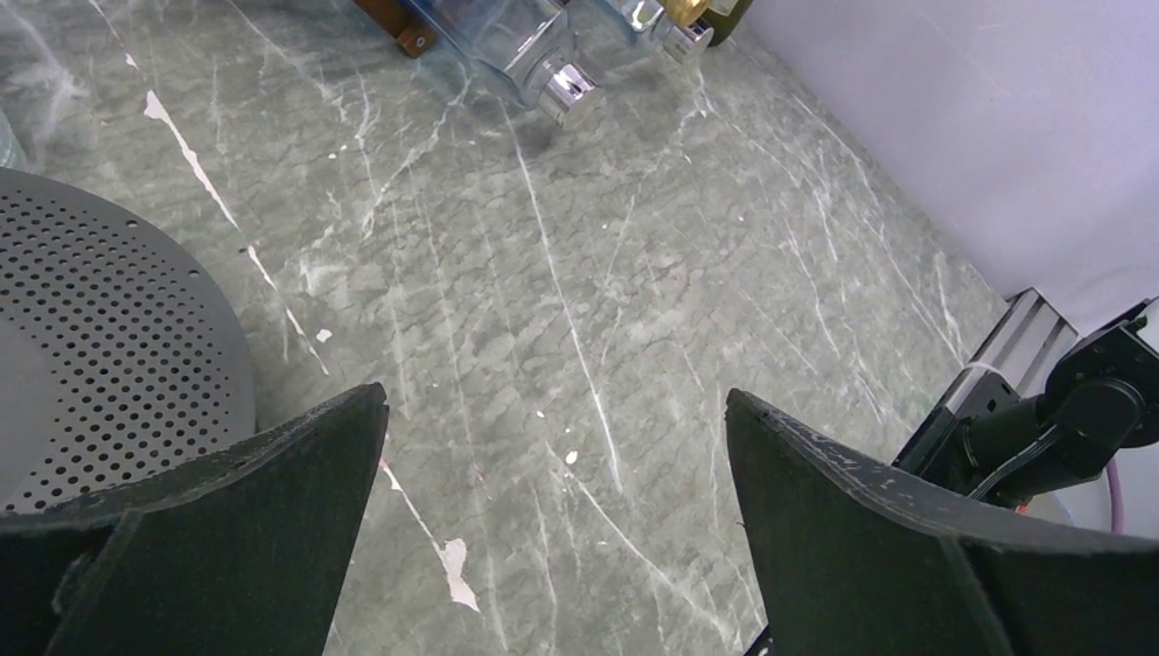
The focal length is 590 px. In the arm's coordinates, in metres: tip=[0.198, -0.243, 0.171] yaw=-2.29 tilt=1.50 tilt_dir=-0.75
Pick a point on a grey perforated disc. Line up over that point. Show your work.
Grey perforated disc: pixel (126, 379)
Going straight down, the gripper lands at: (425, 549)
Offset right in the picture ~ -0.117 m
Offset up in the picture ~ 0.025 m
Picture right, in the arm's axes = (cos(yaw), sin(yaw)) = (cos(-2.29), sin(-2.29)) = (-0.659, -0.752)
Picture up, in the arm's axes = (-sin(yaw), cos(yaw)) = (0.752, -0.659)
Move = offset right * picture right + offset up * picture up = -0.117 * (-0.659, -0.752) + 0.025 * (0.752, -0.659) = (0.096, 0.072) m
Target = tip + move = (0.198, -0.243) + (0.096, 0.072) = (0.294, -0.171) m
Length of the move = sqrt(0.096**2 + 0.072**2) = 0.120 m
Lined up to begin with (within 0.02 m)? 0.120 >= 0.02, so no
